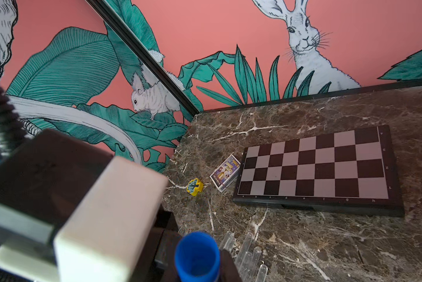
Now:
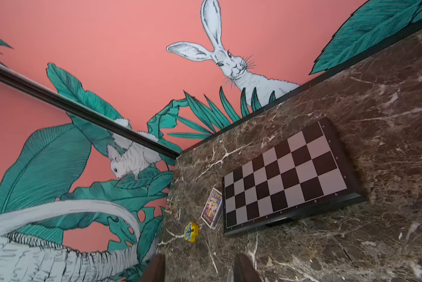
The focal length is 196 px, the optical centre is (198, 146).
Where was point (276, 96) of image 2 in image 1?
[330, 89]
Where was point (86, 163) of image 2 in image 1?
[110, 82]
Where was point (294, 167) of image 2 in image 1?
[334, 162]
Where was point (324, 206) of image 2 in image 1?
[353, 207]
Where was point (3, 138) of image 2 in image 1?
[35, 20]
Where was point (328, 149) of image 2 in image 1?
[380, 157]
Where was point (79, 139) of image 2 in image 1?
[109, 56]
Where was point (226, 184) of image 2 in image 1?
[248, 155]
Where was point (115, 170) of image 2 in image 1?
[135, 101]
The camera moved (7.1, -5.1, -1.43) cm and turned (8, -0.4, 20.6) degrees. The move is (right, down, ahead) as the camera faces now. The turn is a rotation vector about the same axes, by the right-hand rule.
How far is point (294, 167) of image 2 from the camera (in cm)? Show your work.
Match in image 1: (334, 162)
Lens distortion: small
With the camera's turn undone = (334, 162) rotated by (-8, 0.4, -20.6) degrees = (338, 139)
Disparity in x = 338 - 294 = 44 px
Pixels from centre = 338 - 198 = 140 px
Depth = (focal length × move right - pixels from centre × move ahead) / disparity = (196 × 7.1 - 140 × (-1.43)) / 44 = (1391.6 - (-200.2)) / 44 = 1591.8 / 44 = 36.2 cm
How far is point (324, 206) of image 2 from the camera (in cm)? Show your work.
Match in image 1: (353, 207)
Lens distortion: small, but non-square pixels can throw off triangulation
Estimated depth ≈ 30.6 cm
